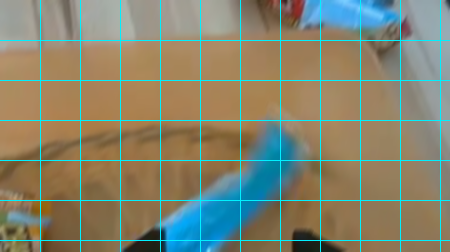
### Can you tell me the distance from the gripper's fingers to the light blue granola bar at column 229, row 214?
7 cm

